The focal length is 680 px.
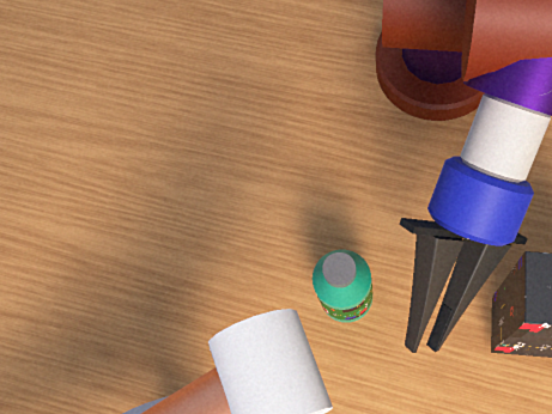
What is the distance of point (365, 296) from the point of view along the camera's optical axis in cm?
63.1

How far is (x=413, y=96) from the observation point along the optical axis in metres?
0.741

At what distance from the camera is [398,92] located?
74.7 centimetres

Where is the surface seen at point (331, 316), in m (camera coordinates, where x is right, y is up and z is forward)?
(0.058, -0.114, 0.698)

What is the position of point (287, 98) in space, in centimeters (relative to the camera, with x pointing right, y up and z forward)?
(1.5, 12.8, 80.3)

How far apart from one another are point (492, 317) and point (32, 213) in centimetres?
52.5

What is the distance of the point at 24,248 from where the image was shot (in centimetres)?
79.0

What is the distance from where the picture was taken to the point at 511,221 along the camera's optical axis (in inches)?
18.82

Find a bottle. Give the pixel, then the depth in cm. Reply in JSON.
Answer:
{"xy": [343, 285], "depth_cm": 59.9}

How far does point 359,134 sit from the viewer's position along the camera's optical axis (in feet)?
2.539

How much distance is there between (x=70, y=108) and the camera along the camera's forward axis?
84.3 cm

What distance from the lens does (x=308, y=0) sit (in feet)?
2.773
